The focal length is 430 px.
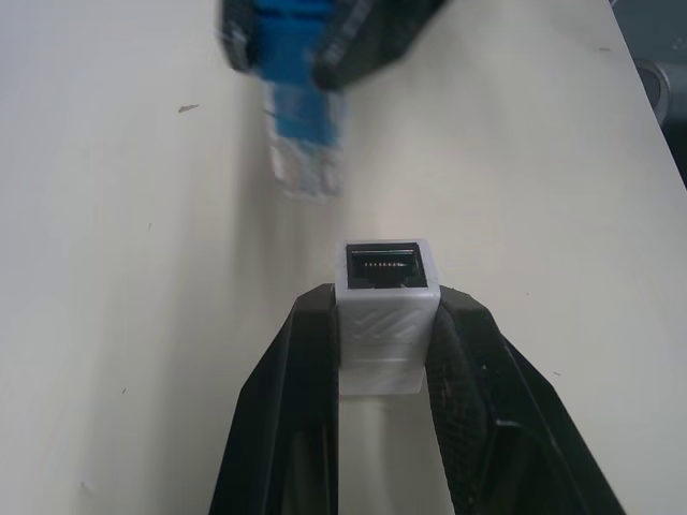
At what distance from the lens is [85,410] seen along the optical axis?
0.355 ft

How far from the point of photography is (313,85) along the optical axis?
6.6 centimetres

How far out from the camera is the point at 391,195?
138mm

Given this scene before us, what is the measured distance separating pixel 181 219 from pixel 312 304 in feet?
0.231

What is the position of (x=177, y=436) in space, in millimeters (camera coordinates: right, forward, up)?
(-42, 106, -45)

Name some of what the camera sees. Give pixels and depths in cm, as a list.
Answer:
- white coupler [383, 307]: 8.2 cm

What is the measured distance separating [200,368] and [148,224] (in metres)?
0.049

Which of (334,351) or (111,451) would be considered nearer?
(334,351)

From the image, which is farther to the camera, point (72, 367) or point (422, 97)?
point (422, 97)

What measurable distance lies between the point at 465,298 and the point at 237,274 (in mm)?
69

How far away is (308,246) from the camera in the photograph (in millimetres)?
129

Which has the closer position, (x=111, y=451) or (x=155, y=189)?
(x=111, y=451)

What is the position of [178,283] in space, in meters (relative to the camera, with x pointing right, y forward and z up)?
(-0.048, 0.123, -0.007)

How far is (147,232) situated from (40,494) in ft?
0.236

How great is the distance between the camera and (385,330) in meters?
0.087

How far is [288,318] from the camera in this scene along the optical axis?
0.254 ft

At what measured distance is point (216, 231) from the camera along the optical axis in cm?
13.0

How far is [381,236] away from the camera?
13.2cm
